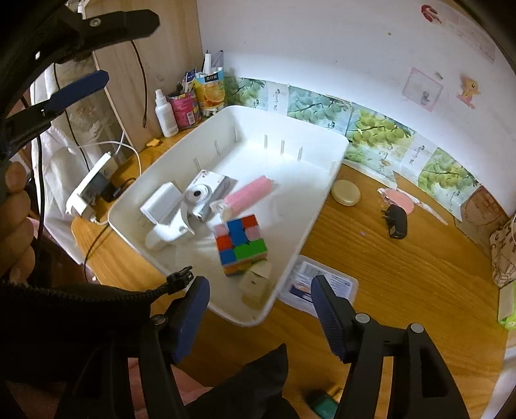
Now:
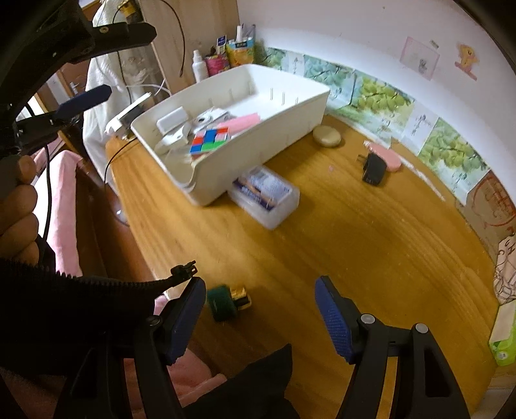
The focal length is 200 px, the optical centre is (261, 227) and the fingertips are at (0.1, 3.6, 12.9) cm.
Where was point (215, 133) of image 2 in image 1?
[243, 227]
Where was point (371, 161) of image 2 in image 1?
[396, 215]
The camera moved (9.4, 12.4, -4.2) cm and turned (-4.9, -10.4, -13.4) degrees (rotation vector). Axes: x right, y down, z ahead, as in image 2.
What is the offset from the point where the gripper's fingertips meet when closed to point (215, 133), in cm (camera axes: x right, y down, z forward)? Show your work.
Match in image 1: (243, 227)
Lens distortion: too large to triangulate
Depth ≈ 27.4 cm
Right of the camera ≈ -6.9 cm
Down from the camera ≈ -14.4 cm
Offset = (right, down, depth) − fingertips = (-6.9, -14.4, 27.4) − (0.1, 3.6, 12.9) = (-7.0, -18.0, 14.5) cm
Between the fingers? no
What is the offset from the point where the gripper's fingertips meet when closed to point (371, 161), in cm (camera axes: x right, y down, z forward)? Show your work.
Match in image 1: (396, 215)
Lens distortion: too large to triangulate
Depth ≈ 27.2 cm
Right of the camera ≈ 17.8 cm
Down from the camera ≈ -10.7 cm
Offset = (right, down, depth) − fingertips = (17.8, -10.7, 27.2) − (0.1, 3.6, 12.9) = (17.7, -14.3, 14.3) cm
Between the fingers? no
